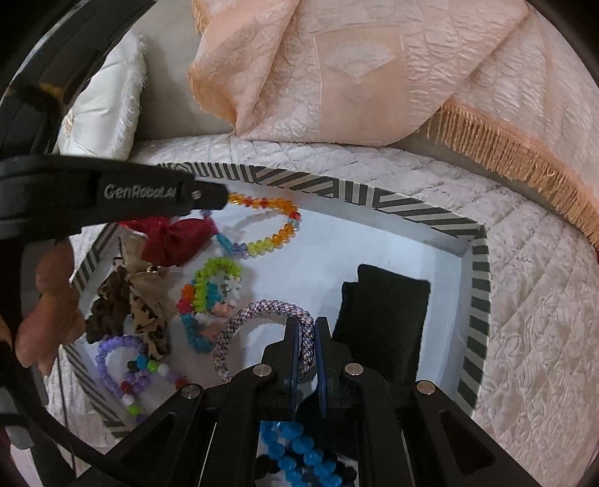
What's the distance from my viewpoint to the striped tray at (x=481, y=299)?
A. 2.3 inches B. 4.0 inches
B. 4.0 inches
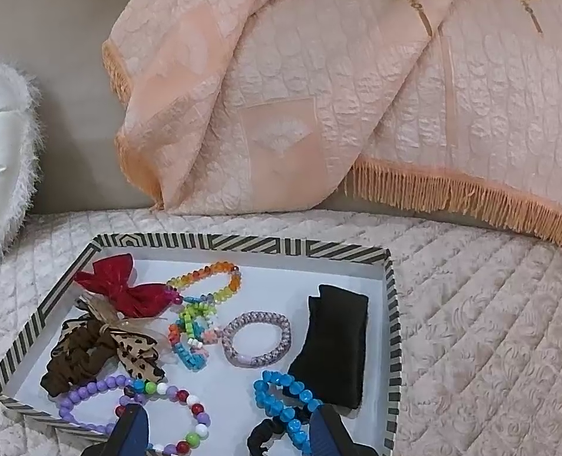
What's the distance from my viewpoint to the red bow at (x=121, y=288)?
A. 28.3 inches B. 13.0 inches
B. 13.0 inches
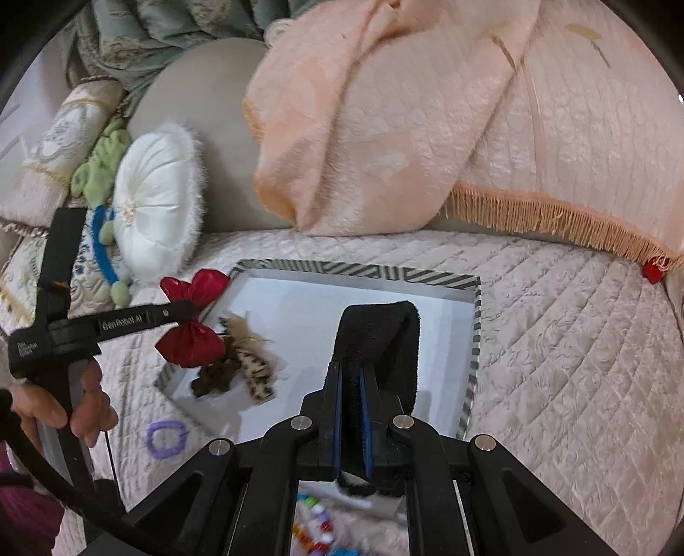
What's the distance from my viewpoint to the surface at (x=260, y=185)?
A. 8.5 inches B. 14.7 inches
B. 14.7 inches
